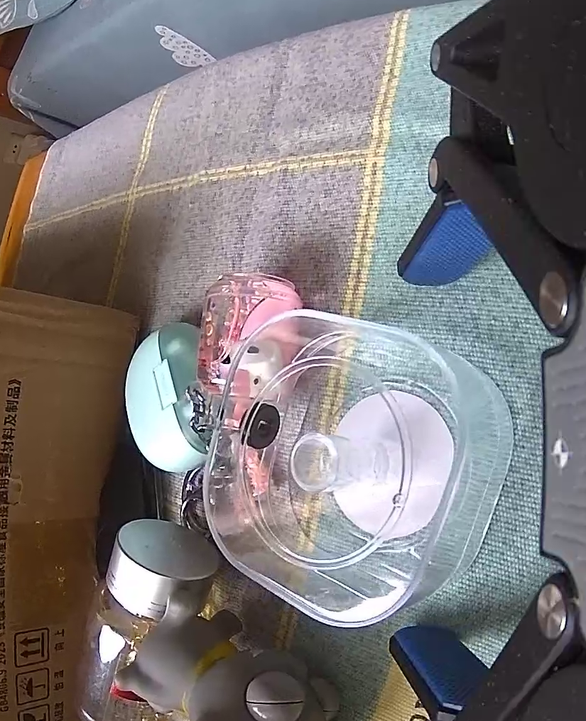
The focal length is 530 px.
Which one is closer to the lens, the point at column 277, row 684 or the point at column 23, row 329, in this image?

the point at column 277, row 684

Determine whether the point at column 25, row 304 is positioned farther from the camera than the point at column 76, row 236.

no

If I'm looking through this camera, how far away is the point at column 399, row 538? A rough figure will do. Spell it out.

five inches

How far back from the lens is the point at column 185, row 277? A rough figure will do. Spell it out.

nine inches

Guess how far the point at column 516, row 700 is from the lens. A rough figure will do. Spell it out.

two inches

